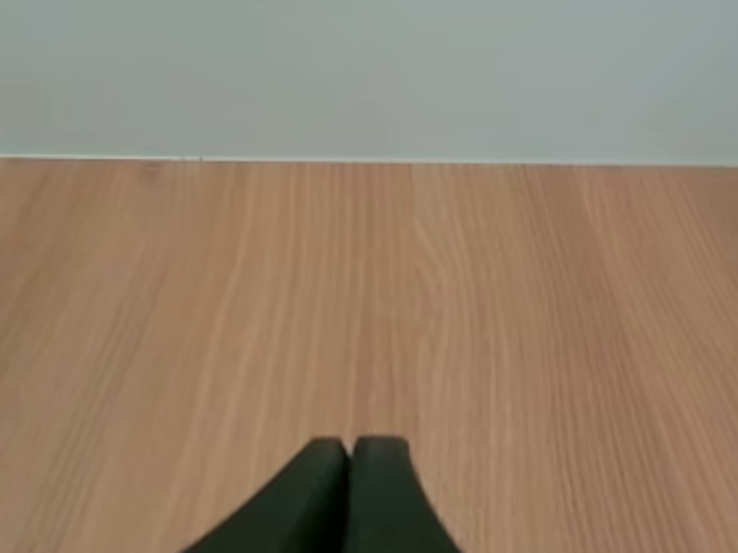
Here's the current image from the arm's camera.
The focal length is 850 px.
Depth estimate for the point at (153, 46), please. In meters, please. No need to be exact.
roughly 0.40 metres

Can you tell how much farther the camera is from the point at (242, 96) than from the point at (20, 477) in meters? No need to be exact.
roughly 0.14 metres

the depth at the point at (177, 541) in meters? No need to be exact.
roughly 0.26 metres

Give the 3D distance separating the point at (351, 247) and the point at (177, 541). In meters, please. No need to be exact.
roughly 0.16 metres

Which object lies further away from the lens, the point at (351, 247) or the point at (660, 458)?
the point at (351, 247)

